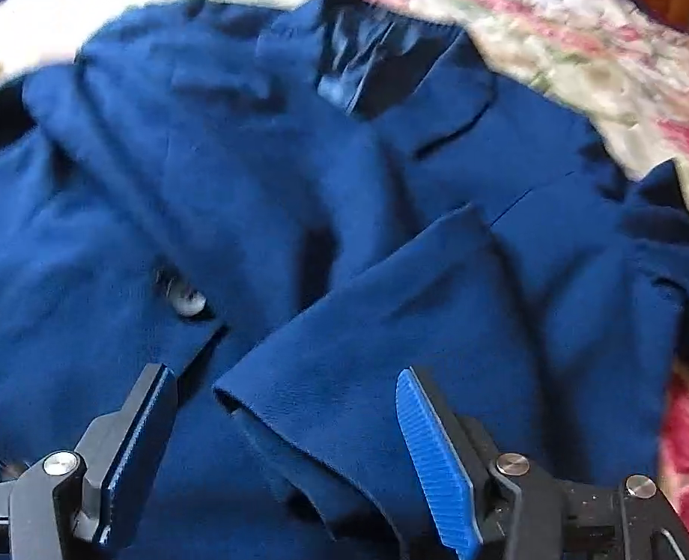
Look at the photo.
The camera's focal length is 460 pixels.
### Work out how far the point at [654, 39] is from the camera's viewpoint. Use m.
0.841

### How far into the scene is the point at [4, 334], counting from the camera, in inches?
5.8

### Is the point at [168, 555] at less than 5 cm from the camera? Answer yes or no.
No

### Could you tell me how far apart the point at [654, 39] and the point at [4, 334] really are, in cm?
130.6

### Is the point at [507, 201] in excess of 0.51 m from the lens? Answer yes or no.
No

